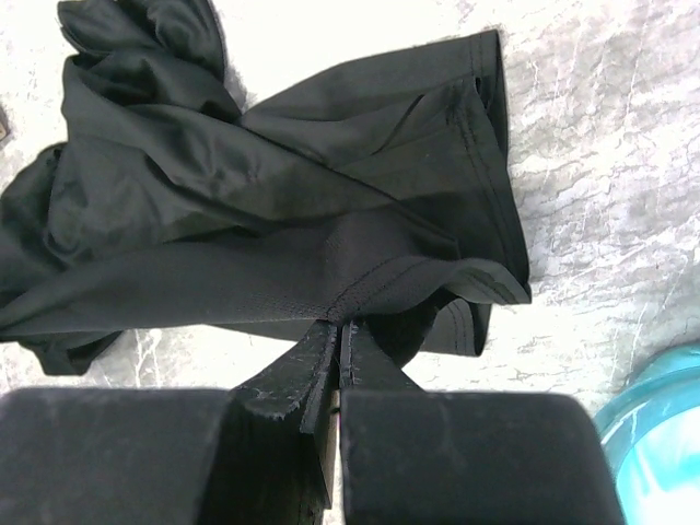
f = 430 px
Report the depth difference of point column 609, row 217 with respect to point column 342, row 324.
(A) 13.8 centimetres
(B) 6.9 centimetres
(A) 13.8 centimetres
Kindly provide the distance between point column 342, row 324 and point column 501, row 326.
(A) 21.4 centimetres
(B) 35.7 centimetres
(A) 21.4 centimetres
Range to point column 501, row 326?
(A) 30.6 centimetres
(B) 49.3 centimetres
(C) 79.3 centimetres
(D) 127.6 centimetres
(A) 30.6 centimetres
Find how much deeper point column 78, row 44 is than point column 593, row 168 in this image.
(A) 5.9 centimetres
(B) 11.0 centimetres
(A) 5.9 centimetres
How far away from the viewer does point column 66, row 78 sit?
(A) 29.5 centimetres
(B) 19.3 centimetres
(A) 29.5 centimetres
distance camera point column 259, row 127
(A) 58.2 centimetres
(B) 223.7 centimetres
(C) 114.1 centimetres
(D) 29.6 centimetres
(D) 29.6 centimetres
